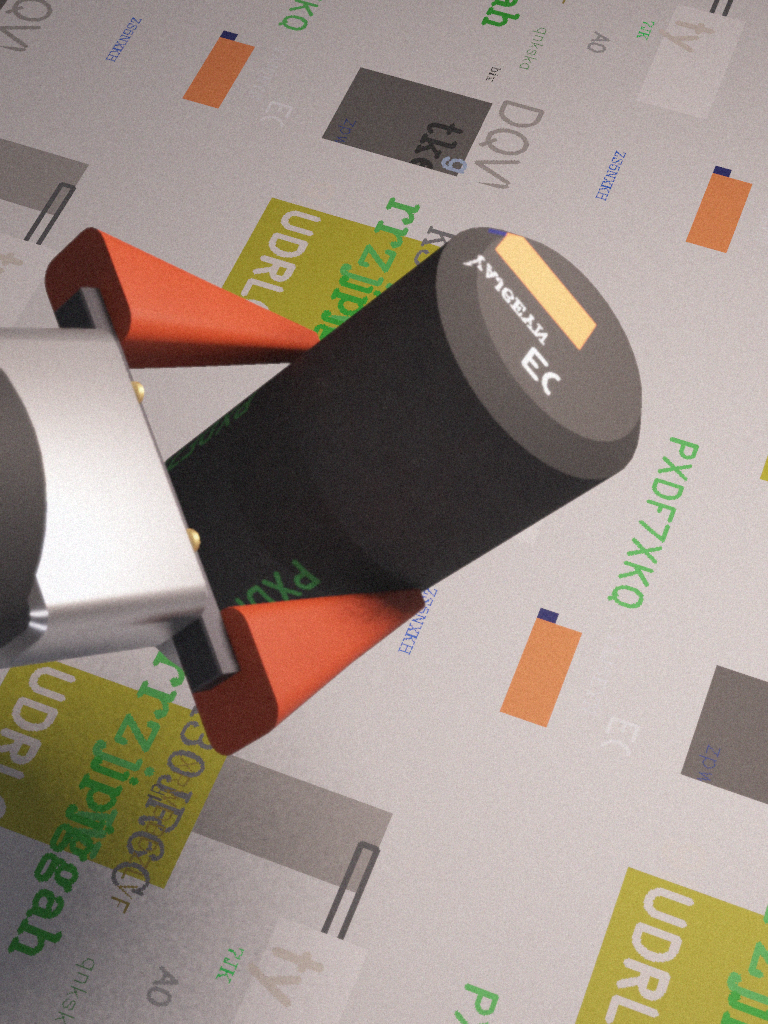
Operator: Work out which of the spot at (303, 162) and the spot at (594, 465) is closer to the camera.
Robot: the spot at (594, 465)
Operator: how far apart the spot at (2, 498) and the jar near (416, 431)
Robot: 0.100 m
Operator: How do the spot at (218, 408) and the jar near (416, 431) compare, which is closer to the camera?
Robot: the jar near (416, 431)
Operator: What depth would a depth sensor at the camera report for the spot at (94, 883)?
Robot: 0.552 m
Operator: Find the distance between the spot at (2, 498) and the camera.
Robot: 0.318 m
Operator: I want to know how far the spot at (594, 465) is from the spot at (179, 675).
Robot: 0.238 m
